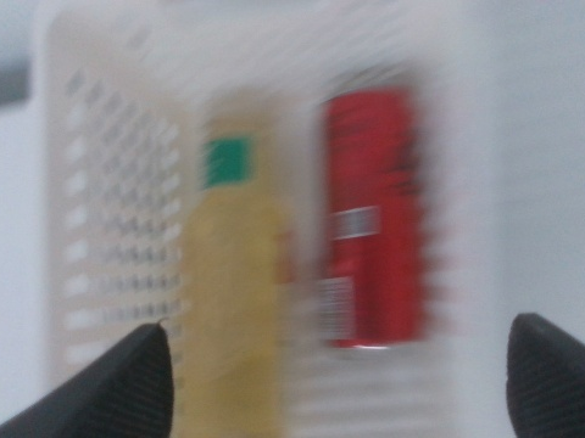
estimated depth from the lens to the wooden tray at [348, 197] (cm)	Not in the image.
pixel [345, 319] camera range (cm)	29.6
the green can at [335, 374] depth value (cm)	Not in view.
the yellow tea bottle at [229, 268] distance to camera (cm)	31.5
